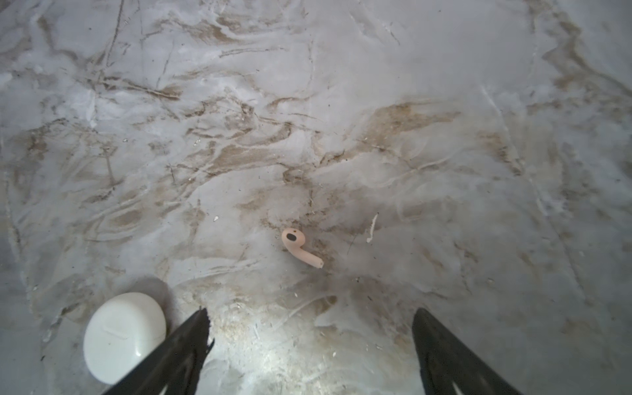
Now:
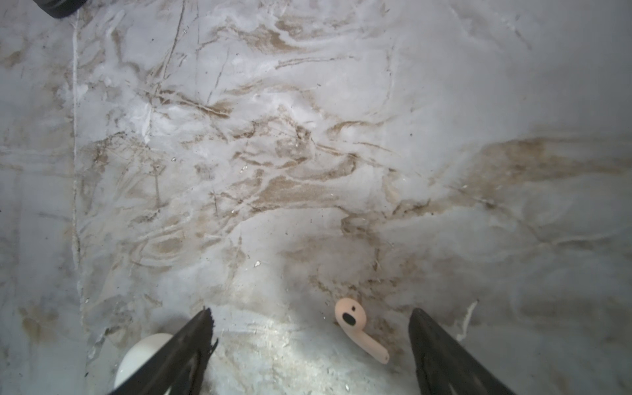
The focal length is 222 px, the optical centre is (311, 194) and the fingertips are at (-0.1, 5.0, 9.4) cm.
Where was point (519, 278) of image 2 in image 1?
[401, 194]
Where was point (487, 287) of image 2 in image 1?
[383, 203]
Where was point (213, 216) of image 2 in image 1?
[171, 185]
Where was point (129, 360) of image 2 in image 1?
[93, 327]
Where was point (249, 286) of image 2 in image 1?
[210, 237]
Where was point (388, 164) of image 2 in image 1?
[314, 127]
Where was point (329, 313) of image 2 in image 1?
[279, 244]
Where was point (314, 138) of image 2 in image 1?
[257, 112]
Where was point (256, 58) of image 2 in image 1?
[201, 48]
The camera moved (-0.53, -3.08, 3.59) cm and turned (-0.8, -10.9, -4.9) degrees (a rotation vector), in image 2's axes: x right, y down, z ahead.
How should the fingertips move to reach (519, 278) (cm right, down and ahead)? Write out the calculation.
In image 1: (401, 194)
Lens distortion: small
With the camera's turn undone = (401, 194) rotated by (0.8, 10.9, 4.9) degrees = (455, 201)
Shift in y = 201 - 278 = -77 px
Pixels from centre = 201 - 194 = 7 px
Depth = (focal length · move down - pixels from centre · move ahead) / shift = (222 · (-3.08) - 7 · 3.59) / (-77) = (-683.76 - 25.13) / (-77) = -708.89 / (-77) = 9.2 cm
Right of the camera ≈ 8.7 cm
Down from the camera ≈ 3.3 cm
Offset = (right, down, depth) - fingertips = (8.7, 3.3, 9.2) - (-0.1, 5.0, 9.4) = (8.8, -1.7, -0.2) cm
If I closed now, would that point be between the fingertips? no
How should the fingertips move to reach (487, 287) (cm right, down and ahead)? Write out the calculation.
In image 1: (383, 203)
Lens distortion: small
With the camera's turn undone = (383, 203) rotated by (0.8, 10.9, 4.9) degrees = (432, 209)
Shift in y = 209 - 287 = -78 px
Pixels from centre = 209 - 194 = 15 px
Depth = (focal length · move down - pixels from centre · move ahead) / shift = (222 · (-3.08) - 15 · 3.59) / (-78) = (-683.76 - 53.85) / (-78) = -737.61 / (-78) = 9.5 cm
Right of the camera ≈ 7.5 cm
Down from the camera ≈ 3.7 cm
Offset = (right, down, depth) - fingertips = (7.5, 3.7, 9.5) - (-0.1, 5.0, 9.4) = (7.6, -1.3, 0.1) cm
If I closed now, would that point be between the fingertips? no
